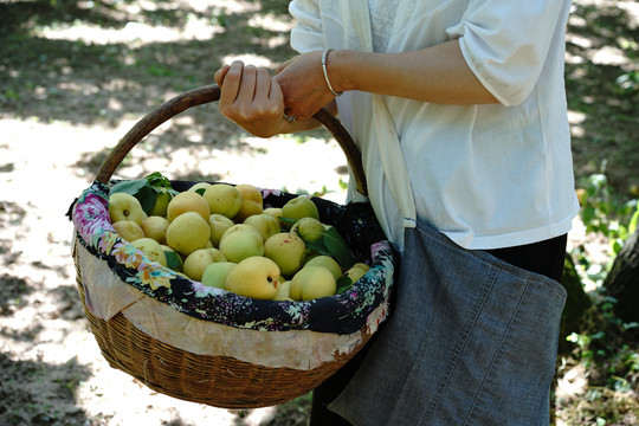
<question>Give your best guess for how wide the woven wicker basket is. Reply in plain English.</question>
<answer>In reality, the woven wicker basket is 0.41 metres wide.</answer>
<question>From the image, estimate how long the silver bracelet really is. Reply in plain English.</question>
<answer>The physical length of the silver bracelet comes to roughly 0.06 metres.</answer>
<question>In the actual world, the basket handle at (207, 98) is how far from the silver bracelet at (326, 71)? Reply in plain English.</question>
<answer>Measured in 3D, the distance from the basket handle at (207, 98) to the silver bracelet at (326, 71) is 0.18 metres.</answer>
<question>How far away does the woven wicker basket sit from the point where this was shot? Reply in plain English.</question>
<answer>The distance from the camera to the woven wicker basket is 1.24 metres.</answer>
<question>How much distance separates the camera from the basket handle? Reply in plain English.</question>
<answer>Looking through the camera, the basket handle is about 1.36 metres away.</answer>
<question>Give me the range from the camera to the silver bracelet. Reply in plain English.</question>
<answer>By my estimate, the silver bracelet is 1.30 metres from the camera.</answer>
